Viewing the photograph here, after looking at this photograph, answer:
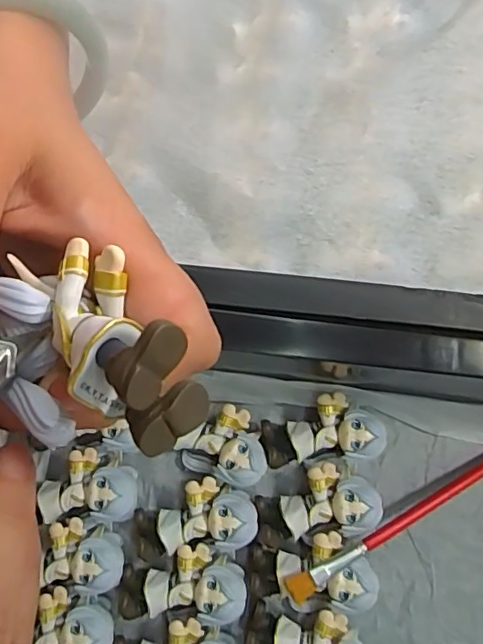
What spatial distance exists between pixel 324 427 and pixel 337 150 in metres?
0.149

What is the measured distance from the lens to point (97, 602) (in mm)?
277

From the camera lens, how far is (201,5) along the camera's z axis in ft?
1.083

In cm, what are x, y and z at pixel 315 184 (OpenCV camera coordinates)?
(3.9, -7.3, 30.1)

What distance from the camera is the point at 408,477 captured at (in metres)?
0.312

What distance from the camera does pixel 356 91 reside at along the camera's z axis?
318mm

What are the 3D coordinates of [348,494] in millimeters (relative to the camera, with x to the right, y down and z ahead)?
(53, 88, 284)

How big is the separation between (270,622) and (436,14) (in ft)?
1.150

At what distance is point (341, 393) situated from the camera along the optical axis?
0.298 meters

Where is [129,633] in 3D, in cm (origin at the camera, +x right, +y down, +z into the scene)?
(-6.0, 16.4, 28.4)

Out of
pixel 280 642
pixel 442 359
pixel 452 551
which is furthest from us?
pixel 452 551

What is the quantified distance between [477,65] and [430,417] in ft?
0.645

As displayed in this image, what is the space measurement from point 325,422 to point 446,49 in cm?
21.6

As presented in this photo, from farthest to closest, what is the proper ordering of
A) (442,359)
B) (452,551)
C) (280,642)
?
(452,551) → (280,642) → (442,359)

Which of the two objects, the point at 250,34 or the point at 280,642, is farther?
the point at 250,34

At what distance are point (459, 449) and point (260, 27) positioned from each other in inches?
10.58

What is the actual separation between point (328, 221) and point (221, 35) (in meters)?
0.132

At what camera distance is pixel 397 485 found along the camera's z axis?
1.018ft

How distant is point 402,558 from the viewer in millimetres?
303

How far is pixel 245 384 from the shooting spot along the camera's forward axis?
29.7cm

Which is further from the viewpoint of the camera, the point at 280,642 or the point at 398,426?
the point at 398,426

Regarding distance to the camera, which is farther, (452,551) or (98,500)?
(452,551)

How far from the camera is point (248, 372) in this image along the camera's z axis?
0.957 ft
